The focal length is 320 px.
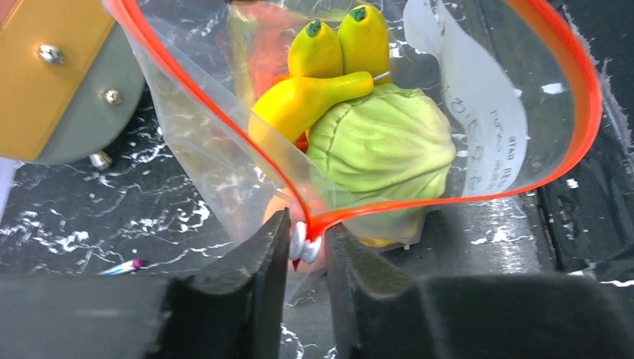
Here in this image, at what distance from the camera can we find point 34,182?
499 millimetres

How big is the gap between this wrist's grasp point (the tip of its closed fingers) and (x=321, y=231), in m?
0.022

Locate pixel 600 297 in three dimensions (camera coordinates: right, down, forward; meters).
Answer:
(0.030, 0.012, 0.033)

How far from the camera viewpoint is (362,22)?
182mm

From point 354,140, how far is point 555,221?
191 millimetres

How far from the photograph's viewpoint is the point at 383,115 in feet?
0.613

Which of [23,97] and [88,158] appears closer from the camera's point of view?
[23,97]

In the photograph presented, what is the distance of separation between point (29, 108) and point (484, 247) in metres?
0.463

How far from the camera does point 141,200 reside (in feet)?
1.340

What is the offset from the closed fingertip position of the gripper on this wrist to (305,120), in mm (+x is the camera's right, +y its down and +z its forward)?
(-2, -56, 44)

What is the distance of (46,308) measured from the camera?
0.105 ft

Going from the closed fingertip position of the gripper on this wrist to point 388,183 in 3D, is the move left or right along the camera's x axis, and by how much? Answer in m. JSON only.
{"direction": "right", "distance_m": 0.047}

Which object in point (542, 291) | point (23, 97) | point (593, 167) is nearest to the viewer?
point (542, 291)

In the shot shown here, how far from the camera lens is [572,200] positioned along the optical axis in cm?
25.5

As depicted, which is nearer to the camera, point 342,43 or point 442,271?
point 342,43

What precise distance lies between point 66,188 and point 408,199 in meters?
0.497

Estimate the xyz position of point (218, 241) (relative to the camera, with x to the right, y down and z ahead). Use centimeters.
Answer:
(-10.0, 6.4, 35.0)

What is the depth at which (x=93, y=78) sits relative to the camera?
0.383m

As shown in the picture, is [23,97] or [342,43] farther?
[23,97]

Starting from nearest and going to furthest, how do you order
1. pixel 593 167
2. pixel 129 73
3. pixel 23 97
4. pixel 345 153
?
pixel 345 153
pixel 593 167
pixel 23 97
pixel 129 73

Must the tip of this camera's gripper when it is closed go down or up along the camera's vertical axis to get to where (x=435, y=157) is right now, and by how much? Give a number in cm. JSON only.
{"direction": "up", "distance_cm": 3.4}

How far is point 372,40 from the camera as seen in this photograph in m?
0.189

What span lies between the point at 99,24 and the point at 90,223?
250mm

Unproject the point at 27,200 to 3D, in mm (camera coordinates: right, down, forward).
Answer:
(-436, 27, 490)

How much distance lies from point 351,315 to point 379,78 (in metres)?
0.169

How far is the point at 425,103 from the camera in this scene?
194mm

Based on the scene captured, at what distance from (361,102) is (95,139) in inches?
14.54
